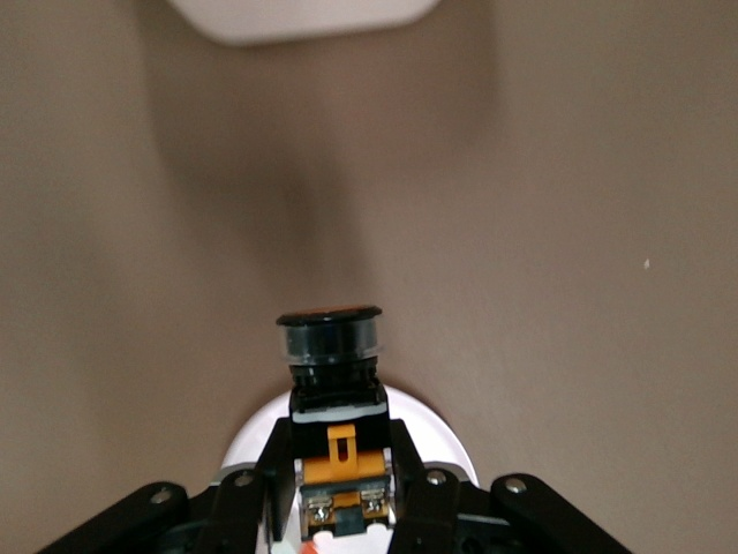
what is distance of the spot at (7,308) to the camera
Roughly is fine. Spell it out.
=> Three hundred twenty-five millimetres.
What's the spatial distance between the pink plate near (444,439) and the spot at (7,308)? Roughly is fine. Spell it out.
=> Three hundred thirty-two millimetres.
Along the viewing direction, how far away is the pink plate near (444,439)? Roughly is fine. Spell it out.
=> Three hundred fourteen millimetres.
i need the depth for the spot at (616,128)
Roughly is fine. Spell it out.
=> Three hundred twenty millimetres.
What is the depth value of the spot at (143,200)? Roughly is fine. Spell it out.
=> Three hundred twenty-three millimetres.
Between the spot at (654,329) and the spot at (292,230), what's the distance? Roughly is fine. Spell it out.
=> Two hundred seventy-three millimetres.
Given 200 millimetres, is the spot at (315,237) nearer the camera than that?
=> No.
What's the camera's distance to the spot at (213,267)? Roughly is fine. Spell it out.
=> Three hundred twenty-four millimetres.
